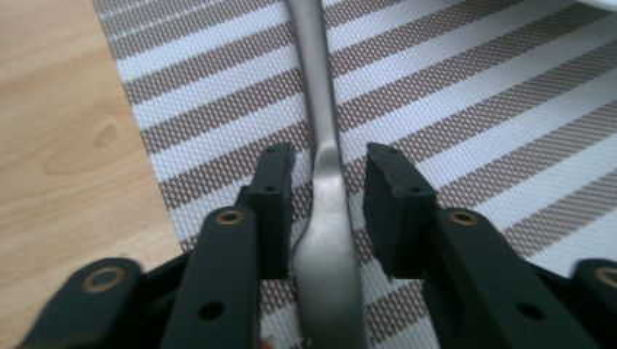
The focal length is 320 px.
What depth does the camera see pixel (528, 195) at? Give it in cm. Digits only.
11.4
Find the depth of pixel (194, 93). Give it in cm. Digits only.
12.4
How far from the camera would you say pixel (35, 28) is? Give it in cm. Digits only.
13.3
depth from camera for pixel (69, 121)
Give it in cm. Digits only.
12.0
